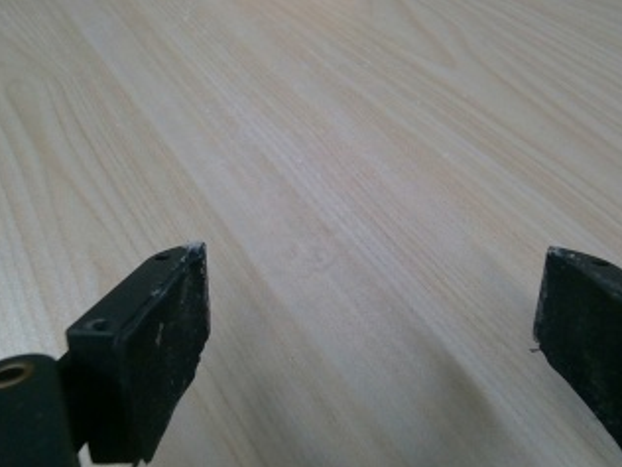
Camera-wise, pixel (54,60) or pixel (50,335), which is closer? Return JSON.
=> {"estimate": "pixel (50,335)"}
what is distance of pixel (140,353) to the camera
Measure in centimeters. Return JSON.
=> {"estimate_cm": 6.6}
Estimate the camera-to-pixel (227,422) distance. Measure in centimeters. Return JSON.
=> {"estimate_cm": 11.3}
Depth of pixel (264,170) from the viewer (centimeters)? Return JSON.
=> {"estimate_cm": 15.8}
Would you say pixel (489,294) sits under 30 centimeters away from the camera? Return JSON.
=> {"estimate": true}
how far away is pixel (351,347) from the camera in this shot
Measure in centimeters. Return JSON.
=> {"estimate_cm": 12.3}
